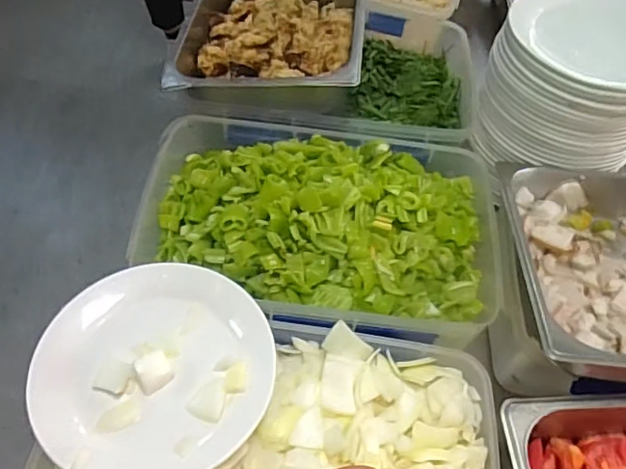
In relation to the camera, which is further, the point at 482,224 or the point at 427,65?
the point at 427,65

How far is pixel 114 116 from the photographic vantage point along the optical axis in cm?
249.3

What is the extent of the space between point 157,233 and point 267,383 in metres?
0.30

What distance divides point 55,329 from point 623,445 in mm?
619

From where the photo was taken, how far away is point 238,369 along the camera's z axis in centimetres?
55.7

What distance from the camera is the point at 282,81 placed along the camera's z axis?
0.81 meters

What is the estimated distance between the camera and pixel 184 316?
0.60 m

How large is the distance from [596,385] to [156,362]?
475 millimetres

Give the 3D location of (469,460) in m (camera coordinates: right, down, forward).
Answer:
(0.155, 0.224, 0.547)

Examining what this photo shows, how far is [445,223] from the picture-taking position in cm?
71.5

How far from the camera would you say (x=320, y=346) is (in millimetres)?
616

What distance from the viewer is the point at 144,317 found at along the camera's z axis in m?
0.60

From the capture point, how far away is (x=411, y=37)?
1.03 meters

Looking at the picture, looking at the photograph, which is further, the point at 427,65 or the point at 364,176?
the point at 427,65

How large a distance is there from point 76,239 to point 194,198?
1592mm

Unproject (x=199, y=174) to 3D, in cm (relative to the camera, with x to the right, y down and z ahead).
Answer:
(-15.3, -8.0, 77.2)

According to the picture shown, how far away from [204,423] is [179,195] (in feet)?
1.09

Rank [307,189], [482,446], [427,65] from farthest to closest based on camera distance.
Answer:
[427,65], [307,189], [482,446]

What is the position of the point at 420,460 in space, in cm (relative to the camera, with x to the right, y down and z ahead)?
(10.5, 22.2, 54.1)

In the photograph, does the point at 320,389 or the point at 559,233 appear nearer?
the point at 320,389

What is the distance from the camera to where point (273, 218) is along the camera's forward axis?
0.68 metres

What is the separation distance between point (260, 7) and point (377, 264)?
0.52 metres

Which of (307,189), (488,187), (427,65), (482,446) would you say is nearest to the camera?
(482,446)
